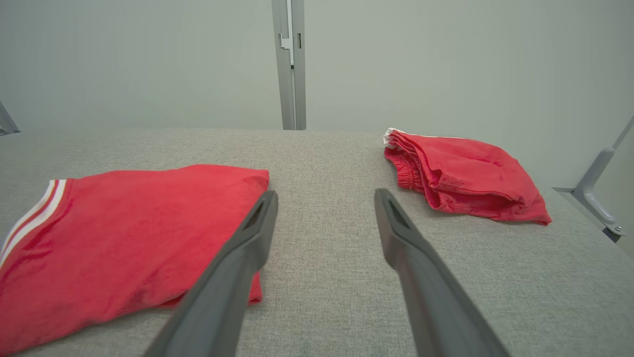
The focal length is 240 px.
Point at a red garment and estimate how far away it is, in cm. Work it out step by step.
Pixel: (472, 180)
Endpoints: (395, 165), (536, 188)
Span in pixels = √((536 - 395)² + (188 - 165)²) = 143 px
Physical span ≈ 15.3 cm
Depth = focal length × physical span / span in pixels = 240 × 15.3 / 143 = 25.7 cm
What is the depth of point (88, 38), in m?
0.649
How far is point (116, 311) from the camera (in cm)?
16.1
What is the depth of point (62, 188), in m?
0.238
